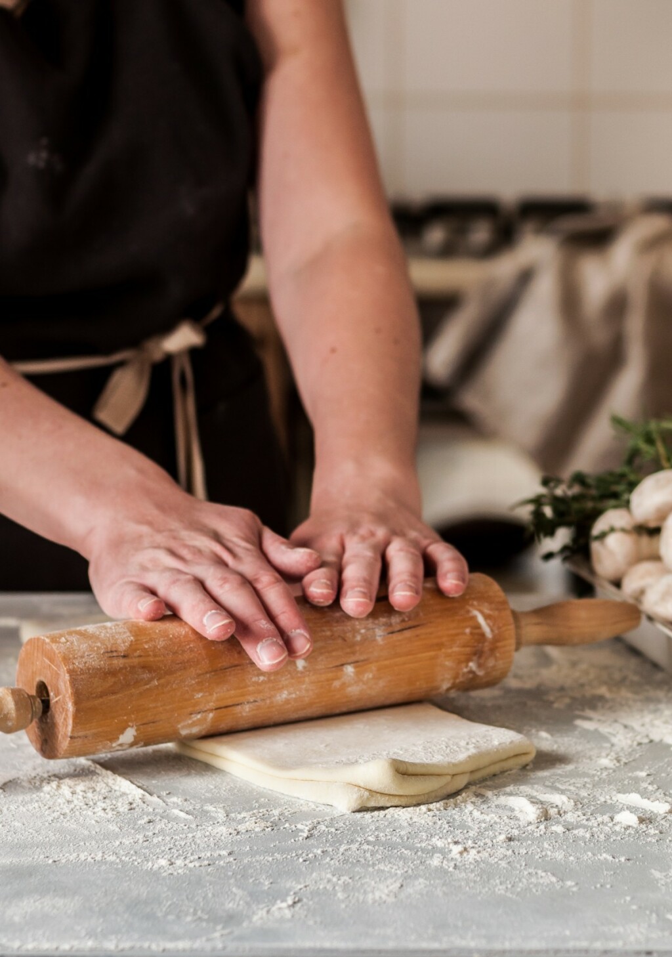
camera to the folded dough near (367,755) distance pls 0.832 metres
